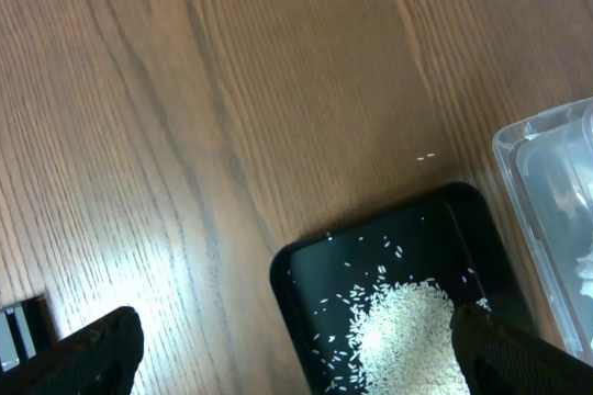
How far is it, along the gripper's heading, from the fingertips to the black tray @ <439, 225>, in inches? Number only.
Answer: 8.2
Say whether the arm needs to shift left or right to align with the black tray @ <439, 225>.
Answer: right
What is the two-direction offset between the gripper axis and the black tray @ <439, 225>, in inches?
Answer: 5.2 right, then 3.6 down
